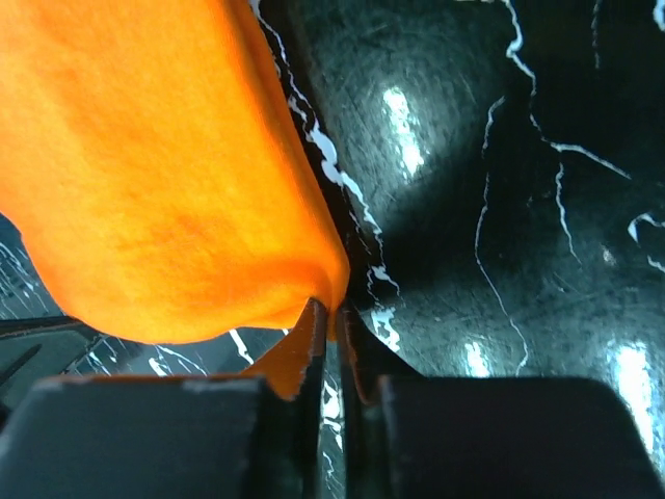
1. Give me the range from the camera to the point at (418, 54).
Roughly 95 mm.
2. Which is farther out, the point at (377, 96) or the point at (110, 149)?
The point at (110, 149).
3. Which is the far one, the point at (106, 305) or the point at (517, 37)?
The point at (106, 305).
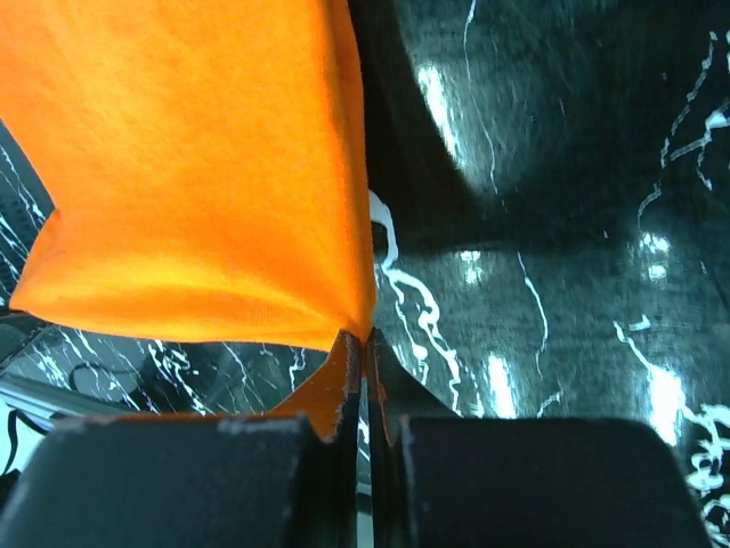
4. Give me the range from the camera to the point at (711, 357).
Roughly 136 mm.
5. Which is farther out, the point at (694, 129) or the point at (660, 457)?
The point at (694, 129).
6. Which is the far one, the point at (683, 96) or the point at (410, 109)?
The point at (410, 109).
